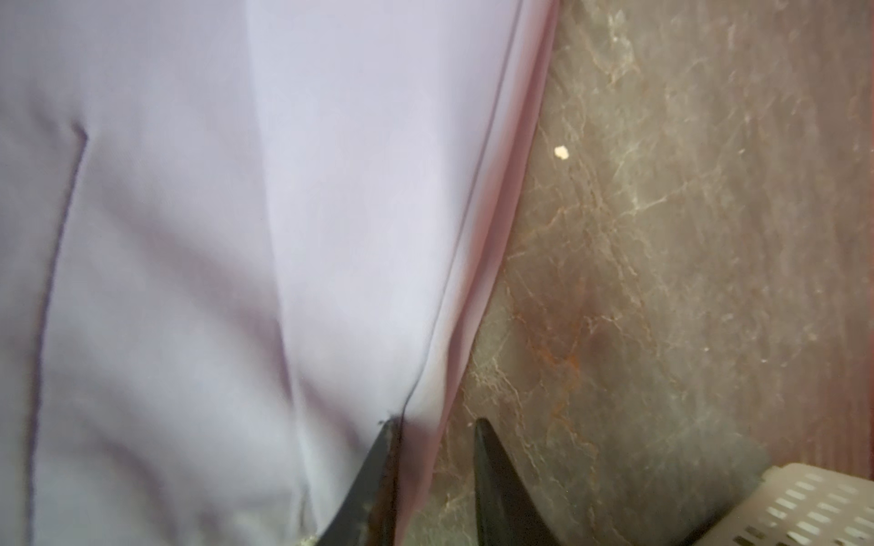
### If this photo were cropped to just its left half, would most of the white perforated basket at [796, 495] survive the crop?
No

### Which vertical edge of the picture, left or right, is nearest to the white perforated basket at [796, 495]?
Right

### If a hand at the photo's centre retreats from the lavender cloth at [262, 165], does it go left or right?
Right

